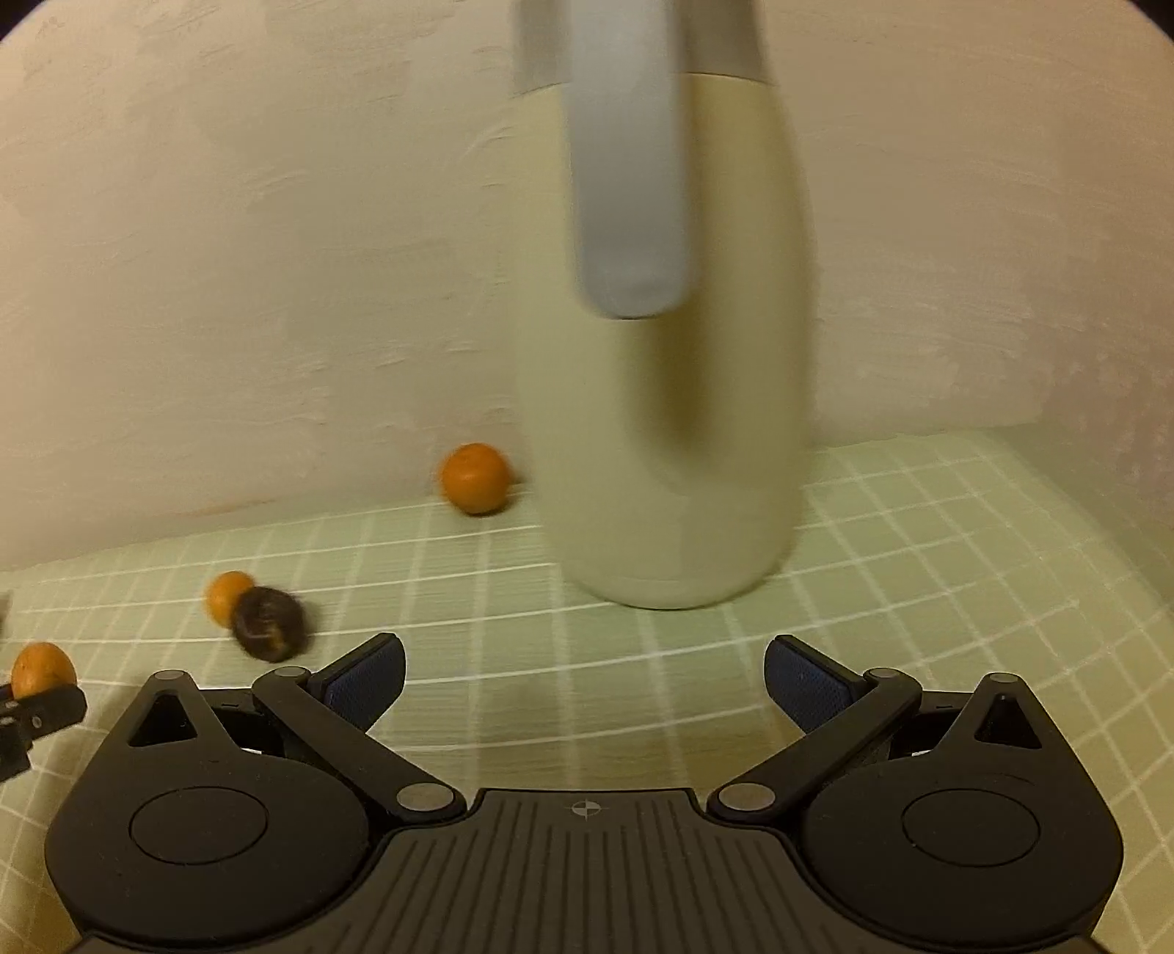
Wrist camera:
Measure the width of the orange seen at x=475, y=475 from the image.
around 1.7 inches
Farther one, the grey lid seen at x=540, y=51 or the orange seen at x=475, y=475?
the orange
